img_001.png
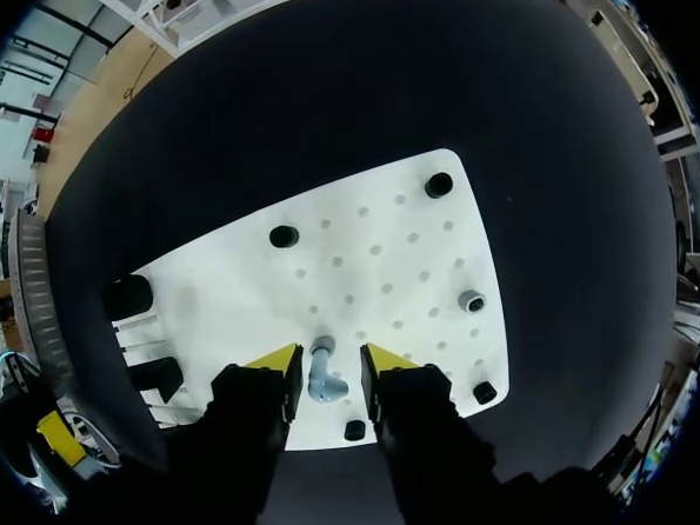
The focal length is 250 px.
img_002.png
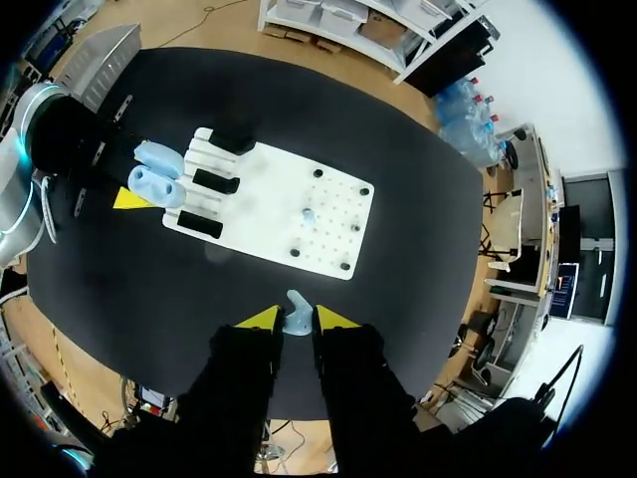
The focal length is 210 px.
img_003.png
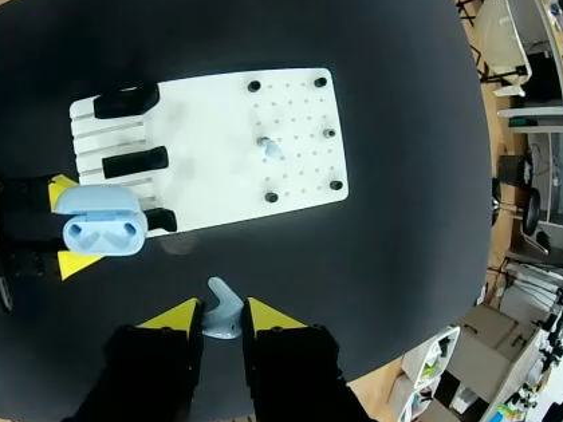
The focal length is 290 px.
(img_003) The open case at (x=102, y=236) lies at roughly 13.3 centimeters from the camera.
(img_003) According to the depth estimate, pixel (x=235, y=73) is 27.2 centimeters from the camera.
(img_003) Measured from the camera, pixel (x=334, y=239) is 35.1 centimeters away.
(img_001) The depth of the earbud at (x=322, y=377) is 10.0 centimeters.
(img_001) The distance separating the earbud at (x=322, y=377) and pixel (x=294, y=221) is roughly 7.7 centimeters.
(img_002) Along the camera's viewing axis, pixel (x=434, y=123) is 132.4 centimeters out.
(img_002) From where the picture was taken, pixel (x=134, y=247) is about 24.3 centimeters away.
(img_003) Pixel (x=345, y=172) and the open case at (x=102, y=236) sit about 27.1 centimeters from each other.
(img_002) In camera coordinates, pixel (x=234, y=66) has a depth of 27.6 centimeters.
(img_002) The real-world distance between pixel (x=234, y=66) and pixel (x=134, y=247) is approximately 35.1 centimeters.
